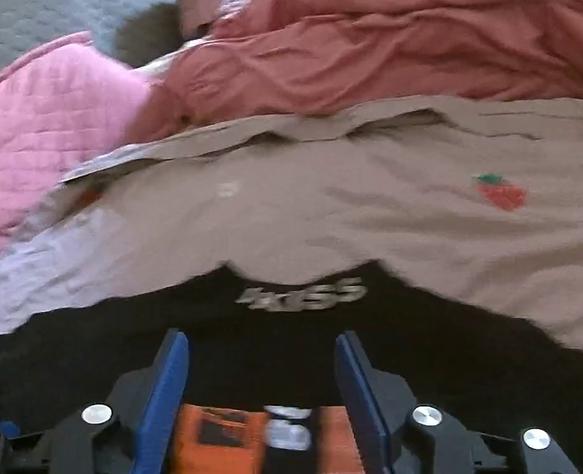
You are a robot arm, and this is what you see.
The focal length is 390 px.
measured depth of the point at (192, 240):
411 mm
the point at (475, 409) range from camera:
188 mm
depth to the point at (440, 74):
486 mm
